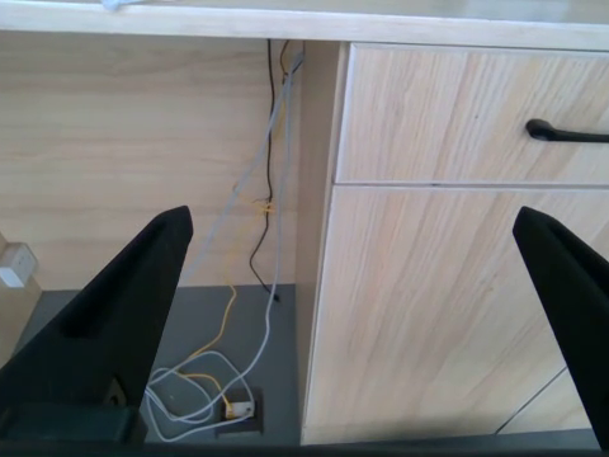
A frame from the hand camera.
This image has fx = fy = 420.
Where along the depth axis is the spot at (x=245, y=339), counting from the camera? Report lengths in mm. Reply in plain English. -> Depth: 1093 millimetres.
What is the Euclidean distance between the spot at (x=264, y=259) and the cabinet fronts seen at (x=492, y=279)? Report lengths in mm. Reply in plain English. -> Straight line: 708 millimetres.
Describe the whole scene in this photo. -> The photo shows the space under a light wood-grain desk, with loose grey, yellow and black cables hanging down toward a dark grey floor. To the right is a matching cabinet with a drawer at the top. Two dark gripper fingers reach in from the left and right sides.
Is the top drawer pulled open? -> No, the top drawer is closed.
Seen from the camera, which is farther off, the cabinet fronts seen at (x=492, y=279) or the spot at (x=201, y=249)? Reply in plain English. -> The spot at (x=201, y=249), by depth.
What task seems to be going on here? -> Unclear; possibly approaching the desk drawer
